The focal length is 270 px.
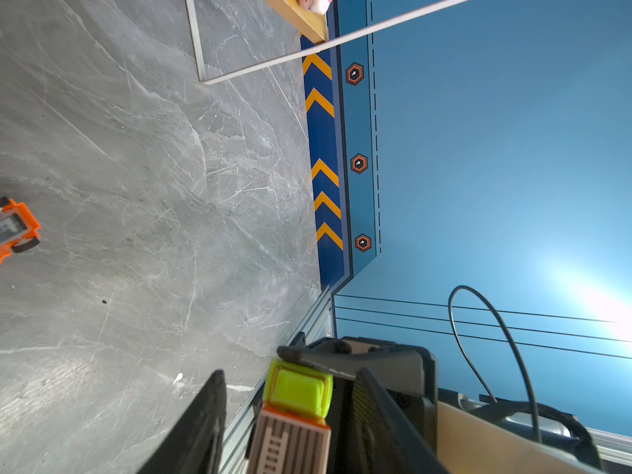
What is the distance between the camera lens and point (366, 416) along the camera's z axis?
86 mm

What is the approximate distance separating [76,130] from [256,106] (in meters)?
0.284

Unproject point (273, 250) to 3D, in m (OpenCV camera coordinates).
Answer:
(-0.082, 0.022, 0.485)

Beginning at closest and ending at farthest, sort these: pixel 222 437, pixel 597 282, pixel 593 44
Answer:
pixel 222 437, pixel 593 44, pixel 597 282

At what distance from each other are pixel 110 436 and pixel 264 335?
25.5cm

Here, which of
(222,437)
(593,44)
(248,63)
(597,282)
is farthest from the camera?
(597,282)

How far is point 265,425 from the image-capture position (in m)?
0.091

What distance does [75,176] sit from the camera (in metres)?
0.192

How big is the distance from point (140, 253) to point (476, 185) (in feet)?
2.177

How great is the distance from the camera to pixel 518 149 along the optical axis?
0.593 meters

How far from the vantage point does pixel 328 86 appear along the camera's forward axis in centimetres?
66.7

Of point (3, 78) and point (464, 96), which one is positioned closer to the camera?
point (3, 78)

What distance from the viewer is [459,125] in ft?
1.995

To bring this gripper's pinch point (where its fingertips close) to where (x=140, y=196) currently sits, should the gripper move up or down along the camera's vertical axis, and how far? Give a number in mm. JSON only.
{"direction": "up", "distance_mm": 86}

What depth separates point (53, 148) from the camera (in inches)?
7.03

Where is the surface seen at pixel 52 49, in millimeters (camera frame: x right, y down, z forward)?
(-195, -129, 177)

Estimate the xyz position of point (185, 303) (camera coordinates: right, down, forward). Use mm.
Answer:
(-152, 71, 296)

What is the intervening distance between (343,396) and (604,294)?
736mm

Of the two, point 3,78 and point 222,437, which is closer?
point 222,437

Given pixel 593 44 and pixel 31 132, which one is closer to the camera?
pixel 31 132

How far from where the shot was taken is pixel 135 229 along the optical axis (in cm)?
23.9

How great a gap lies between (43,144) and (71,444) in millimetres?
216

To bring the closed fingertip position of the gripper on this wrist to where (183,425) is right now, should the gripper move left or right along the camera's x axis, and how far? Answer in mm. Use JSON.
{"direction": "left", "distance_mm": 25}

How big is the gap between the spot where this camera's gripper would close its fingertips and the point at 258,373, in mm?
398

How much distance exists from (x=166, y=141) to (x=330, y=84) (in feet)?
1.680

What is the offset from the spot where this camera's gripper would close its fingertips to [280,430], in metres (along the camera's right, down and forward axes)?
(-0.003, 0.012, -0.004)

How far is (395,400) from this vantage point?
151mm
